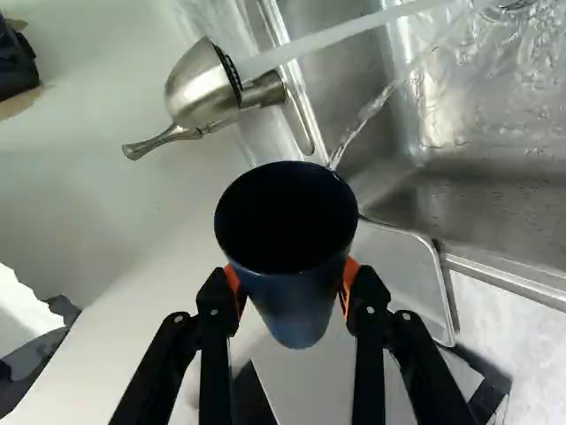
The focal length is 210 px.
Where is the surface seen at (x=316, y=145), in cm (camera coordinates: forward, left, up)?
(39.5, -4.7, 14.2)

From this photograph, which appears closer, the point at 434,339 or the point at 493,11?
the point at 493,11

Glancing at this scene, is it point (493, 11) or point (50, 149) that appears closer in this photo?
point (493, 11)

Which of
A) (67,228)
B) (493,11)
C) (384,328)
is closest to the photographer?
(384,328)

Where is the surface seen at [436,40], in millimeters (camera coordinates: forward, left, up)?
(330, -233, 292)

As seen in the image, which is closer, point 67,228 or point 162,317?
point 67,228

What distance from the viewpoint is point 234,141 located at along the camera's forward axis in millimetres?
459

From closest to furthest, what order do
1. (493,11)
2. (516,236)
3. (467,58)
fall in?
(516,236)
(493,11)
(467,58)

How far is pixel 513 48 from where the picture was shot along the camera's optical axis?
26.9 centimetres

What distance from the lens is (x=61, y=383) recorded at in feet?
1.30

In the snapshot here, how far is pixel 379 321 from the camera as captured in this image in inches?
4.65

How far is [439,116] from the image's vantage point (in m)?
0.38

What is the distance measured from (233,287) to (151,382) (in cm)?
6.2

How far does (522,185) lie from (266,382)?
54.7cm

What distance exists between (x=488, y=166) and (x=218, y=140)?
0.49 metres

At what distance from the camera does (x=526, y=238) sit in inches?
8.82

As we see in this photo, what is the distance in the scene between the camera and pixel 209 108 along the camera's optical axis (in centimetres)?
15.8

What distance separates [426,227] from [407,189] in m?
0.11

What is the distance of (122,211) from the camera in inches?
15.49

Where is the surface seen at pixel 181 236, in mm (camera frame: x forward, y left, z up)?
(450, 233, -32)

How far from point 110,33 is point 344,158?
449 mm

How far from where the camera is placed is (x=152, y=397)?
0.278 feet

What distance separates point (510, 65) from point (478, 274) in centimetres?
29.4
